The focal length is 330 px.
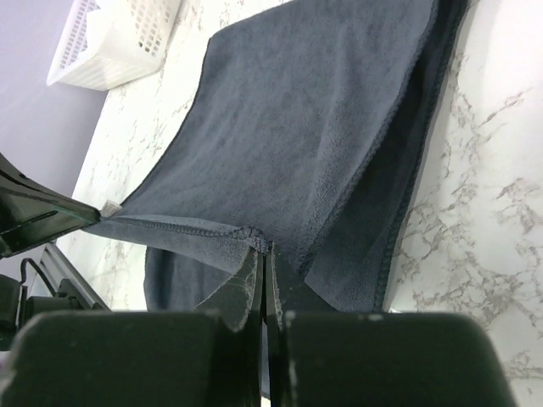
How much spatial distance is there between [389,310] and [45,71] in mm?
821

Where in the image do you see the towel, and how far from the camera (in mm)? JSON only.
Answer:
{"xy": [305, 127], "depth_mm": 272}

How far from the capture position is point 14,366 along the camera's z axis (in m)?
0.031

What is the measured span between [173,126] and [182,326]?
18.24 inches

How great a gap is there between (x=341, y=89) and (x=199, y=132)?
0.613ft

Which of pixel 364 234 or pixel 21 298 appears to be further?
pixel 21 298

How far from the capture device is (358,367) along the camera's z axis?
0.101ft

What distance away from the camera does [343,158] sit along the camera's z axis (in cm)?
22.4

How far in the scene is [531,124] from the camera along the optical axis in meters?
0.174

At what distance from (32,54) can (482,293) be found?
2.846 feet

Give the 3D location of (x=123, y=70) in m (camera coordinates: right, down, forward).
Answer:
(-0.252, -0.230, 0.566)

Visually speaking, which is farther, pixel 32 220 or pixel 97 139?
pixel 97 139

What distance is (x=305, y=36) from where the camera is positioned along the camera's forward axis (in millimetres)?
306

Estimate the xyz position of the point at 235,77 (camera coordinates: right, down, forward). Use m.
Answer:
(-0.038, -0.140, 0.366)

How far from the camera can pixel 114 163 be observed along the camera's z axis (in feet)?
1.935

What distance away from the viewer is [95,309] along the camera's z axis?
1.546 ft

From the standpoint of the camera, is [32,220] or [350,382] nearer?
[350,382]

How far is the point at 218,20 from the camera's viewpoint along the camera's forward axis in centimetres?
45.2
